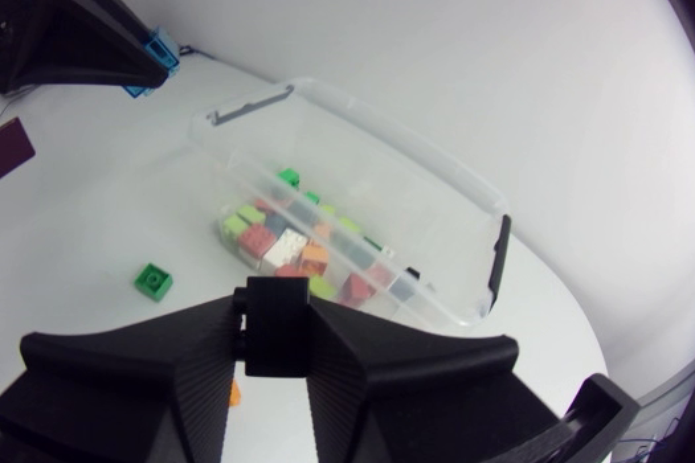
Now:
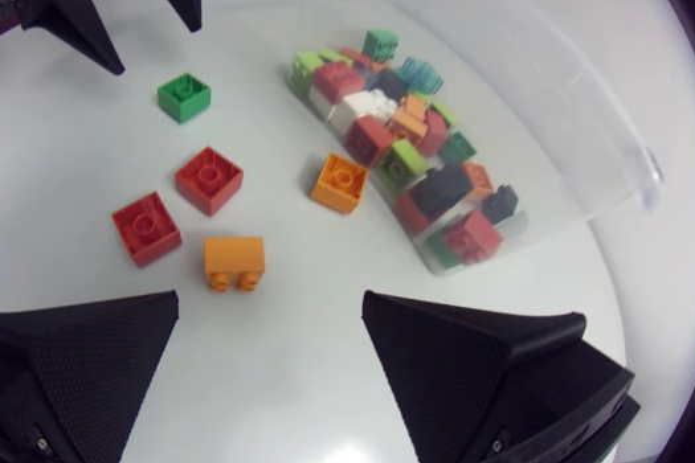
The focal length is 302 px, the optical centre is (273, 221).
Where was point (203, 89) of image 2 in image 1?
[166, 277]
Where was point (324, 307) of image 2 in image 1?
[285, 400]
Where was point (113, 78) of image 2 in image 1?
[91, 265]
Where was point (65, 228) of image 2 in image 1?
hidden
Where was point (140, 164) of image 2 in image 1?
hidden
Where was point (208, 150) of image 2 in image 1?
hidden
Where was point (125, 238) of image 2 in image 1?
hidden
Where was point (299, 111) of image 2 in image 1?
[236, 264]
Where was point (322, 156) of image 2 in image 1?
hidden
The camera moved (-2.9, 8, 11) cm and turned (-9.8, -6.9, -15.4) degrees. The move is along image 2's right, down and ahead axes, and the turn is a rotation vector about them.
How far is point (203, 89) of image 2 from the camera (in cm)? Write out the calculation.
Same point in image 1: (166, 277)
Lens distortion: too large to triangulate
Estimated depth: about 22.1 cm
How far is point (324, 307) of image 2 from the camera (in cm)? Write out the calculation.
Same point in image 1: (285, 400)
Lens distortion: too large to triangulate
Estimated depth: about 18.2 cm
